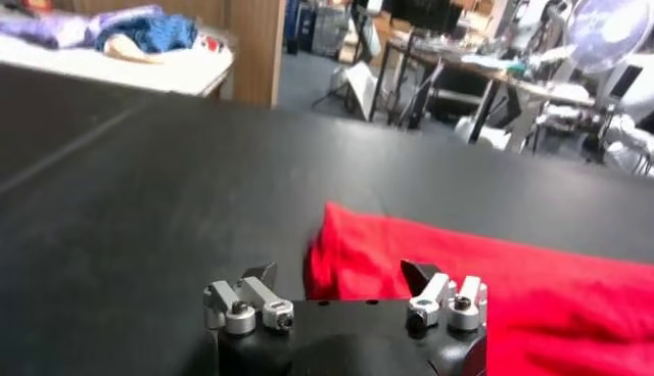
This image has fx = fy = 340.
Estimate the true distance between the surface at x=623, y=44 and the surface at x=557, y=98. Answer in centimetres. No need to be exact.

The distance is about 32cm.

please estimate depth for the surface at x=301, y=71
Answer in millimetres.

About 4660mm from the camera.

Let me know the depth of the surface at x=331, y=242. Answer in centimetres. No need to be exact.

It's roughly 29cm from the lens.

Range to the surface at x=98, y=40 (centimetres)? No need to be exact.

I'd say 69cm.

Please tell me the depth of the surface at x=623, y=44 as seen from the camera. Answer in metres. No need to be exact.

Maybe 1.40m.

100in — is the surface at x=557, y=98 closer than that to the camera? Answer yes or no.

Yes.

